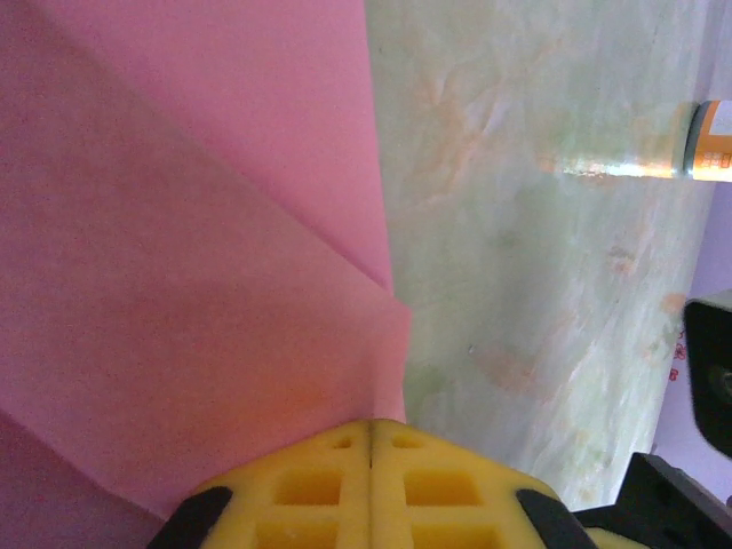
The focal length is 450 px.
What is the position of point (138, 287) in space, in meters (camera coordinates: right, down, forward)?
(-0.028, 0.002, 0.055)

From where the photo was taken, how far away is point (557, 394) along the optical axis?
0.20 meters

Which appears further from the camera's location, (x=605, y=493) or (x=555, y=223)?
(x=605, y=493)

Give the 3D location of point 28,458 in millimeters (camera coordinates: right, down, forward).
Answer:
(-38, 21, 50)

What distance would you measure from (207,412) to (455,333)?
6.9 centimetres

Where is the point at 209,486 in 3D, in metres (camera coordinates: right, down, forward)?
(-0.023, 0.031, 0.065)

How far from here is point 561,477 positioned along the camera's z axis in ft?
0.78

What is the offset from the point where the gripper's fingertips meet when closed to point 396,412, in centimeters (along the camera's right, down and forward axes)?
(0.6, 0.2, 0.8)

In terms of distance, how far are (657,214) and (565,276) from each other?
0.15 meters

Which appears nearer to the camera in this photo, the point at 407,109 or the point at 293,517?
the point at 293,517

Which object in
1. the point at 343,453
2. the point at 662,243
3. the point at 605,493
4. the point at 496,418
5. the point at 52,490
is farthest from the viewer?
the point at 605,493

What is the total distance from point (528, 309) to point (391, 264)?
8.0 cm

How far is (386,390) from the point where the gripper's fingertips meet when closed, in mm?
6

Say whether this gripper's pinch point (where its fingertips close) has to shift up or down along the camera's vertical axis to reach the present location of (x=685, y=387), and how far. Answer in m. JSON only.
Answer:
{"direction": "down", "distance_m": 0.113}

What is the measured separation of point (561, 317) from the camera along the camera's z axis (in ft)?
0.59

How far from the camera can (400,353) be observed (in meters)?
0.10

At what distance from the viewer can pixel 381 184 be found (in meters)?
0.08

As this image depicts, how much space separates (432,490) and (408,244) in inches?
1.85

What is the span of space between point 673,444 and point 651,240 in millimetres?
445

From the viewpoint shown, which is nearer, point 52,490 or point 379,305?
point 52,490

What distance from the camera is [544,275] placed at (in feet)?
0.52

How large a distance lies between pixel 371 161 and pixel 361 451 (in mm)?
50

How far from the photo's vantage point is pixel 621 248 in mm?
230

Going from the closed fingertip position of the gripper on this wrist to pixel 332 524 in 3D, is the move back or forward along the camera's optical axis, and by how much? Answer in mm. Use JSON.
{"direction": "back", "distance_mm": 38}

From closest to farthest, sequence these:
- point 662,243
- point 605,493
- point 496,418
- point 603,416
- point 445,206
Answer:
point 445,206, point 496,418, point 603,416, point 662,243, point 605,493

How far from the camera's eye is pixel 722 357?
10.7cm

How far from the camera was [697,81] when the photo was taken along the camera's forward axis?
11.15 inches
